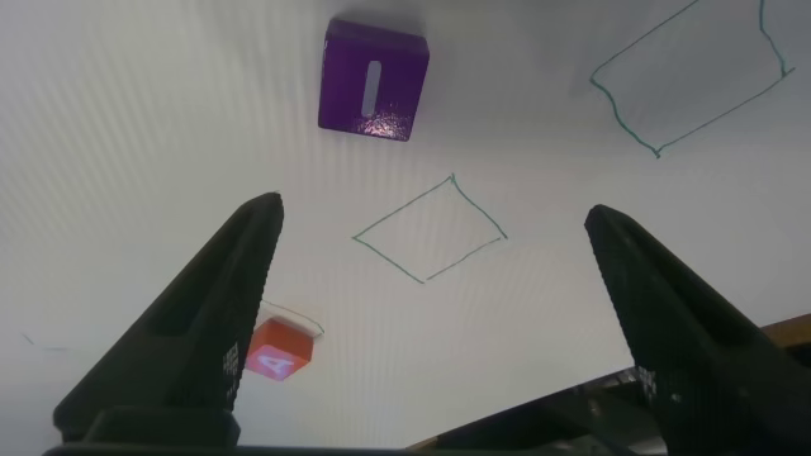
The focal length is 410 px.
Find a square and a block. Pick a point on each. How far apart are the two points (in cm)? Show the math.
Square: pixel (437, 229), depth ≈ 18.2 cm
Block: pixel (375, 57), depth ≈ 11.6 cm
Difference in the image plane ≈ 5.4 cm
Depth difference = 18.2 - 11.6 = 6.6 cm
Total distance = sqrt(difference in the image plane^2 + depth difference^2) = sqrt(5.4^2 + 6.6^2) = 8.5 cm
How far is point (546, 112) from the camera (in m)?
0.15
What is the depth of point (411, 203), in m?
0.17
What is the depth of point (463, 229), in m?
0.18
